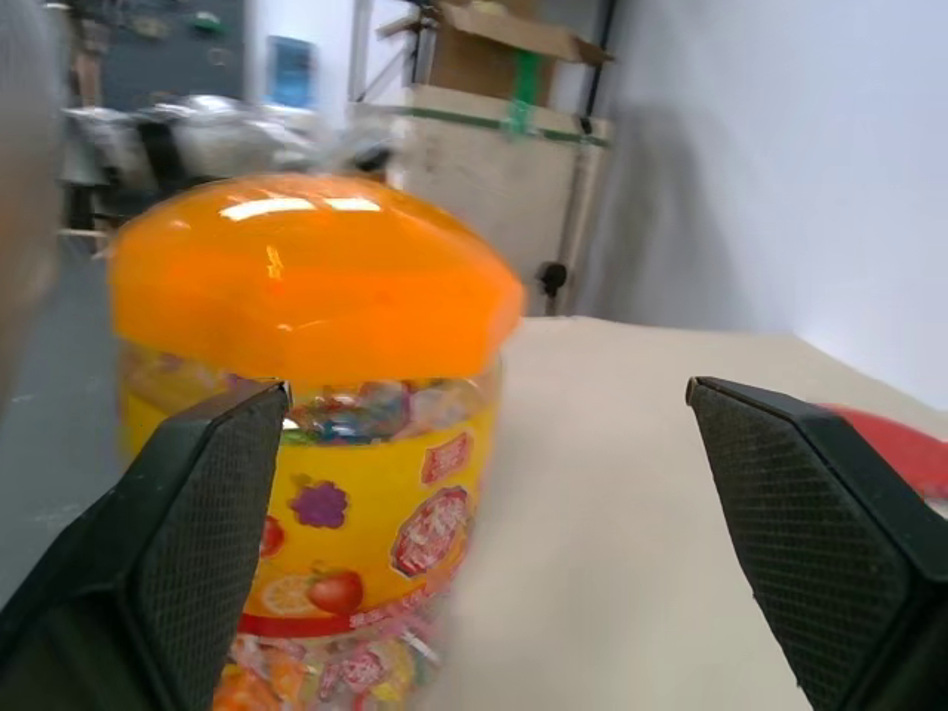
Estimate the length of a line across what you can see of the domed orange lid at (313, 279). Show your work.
Actual span: about 12.8 cm
Edges: (110, 279), (516, 279)
Span in the image = 516 - 110 = 406 px
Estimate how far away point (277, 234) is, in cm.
16.7
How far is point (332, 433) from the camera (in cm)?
16.3
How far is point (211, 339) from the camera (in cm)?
15.9
